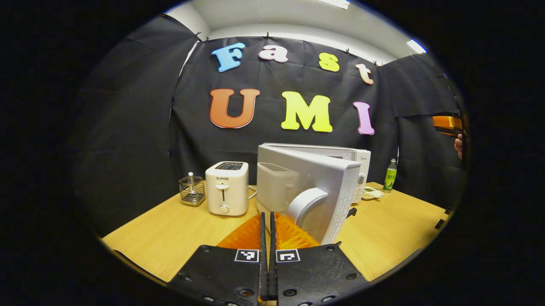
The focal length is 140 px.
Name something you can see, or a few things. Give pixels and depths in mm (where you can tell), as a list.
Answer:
- curved handle [307, 204]: 129 mm
- wire rack [192, 191]
- desk [170, 231]: 217 mm
- green bottle [390, 175]
- toaster [227, 188]: 336 mm
- microwave [359, 163]

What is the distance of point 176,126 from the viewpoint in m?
0.670

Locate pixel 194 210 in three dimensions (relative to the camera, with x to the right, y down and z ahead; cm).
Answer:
(-25.0, 20.1, 35.8)

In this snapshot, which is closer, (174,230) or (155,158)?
(174,230)

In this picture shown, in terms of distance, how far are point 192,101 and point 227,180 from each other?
27.21 inches

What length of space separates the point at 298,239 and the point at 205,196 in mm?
484

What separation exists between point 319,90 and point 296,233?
3.201ft

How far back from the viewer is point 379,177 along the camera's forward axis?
0.868 metres

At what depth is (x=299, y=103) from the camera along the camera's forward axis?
2.625 feet

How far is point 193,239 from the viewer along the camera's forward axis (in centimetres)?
21.9

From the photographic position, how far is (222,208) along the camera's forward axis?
13.36 inches

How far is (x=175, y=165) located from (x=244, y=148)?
46.0cm

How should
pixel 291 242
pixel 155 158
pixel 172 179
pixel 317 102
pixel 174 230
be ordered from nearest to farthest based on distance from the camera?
pixel 291 242
pixel 174 230
pixel 155 158
pixel 172 179
pixel 317 102

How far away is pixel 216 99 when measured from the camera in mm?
724

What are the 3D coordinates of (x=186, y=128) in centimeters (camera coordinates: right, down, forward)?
(-51.0, -18.1, 68.9)

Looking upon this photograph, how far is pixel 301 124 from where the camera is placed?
0.806 m

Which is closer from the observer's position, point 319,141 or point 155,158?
point 155,158

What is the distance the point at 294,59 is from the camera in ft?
2.526
